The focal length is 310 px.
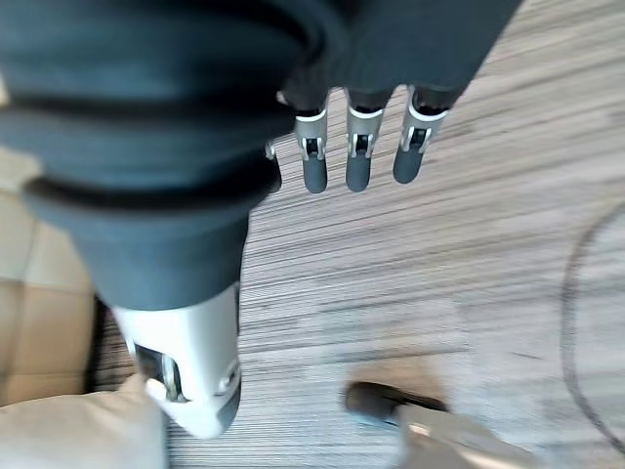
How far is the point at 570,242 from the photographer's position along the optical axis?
525 mm

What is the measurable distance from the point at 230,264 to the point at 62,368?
0.828 m

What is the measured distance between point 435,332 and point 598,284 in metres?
0.263

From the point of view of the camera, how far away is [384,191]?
0.652 meters

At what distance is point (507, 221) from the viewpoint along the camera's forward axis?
1.849 feet

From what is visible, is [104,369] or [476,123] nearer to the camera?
[476,123]

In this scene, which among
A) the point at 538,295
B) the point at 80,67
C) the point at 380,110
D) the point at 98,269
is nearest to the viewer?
the point at 80,67

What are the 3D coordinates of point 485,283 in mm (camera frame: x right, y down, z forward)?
(332, 61, 551)

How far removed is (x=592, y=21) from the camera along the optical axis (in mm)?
594

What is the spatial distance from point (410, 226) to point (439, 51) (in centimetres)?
59.0

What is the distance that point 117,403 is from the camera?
623 mm

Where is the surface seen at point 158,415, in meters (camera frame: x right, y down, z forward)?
(-0.300, 0.356, 0.663)

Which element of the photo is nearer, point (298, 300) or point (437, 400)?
point (437, 400)

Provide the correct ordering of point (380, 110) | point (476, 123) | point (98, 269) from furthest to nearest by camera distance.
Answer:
point (476, 123), point (380, 110), point (98, 269)

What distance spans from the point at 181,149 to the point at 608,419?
2.248 feet

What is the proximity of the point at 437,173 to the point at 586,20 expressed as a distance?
0.423 meters

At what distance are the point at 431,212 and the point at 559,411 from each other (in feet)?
1.242

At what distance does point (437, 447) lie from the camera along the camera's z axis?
35.9 centimetres

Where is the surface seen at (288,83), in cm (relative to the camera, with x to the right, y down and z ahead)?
(-0.2, -3.3, 6.2)

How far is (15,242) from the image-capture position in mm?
636

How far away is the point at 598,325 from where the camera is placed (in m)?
0.487

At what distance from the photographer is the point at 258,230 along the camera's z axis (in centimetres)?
73.8

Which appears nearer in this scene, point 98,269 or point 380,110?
point 98,269
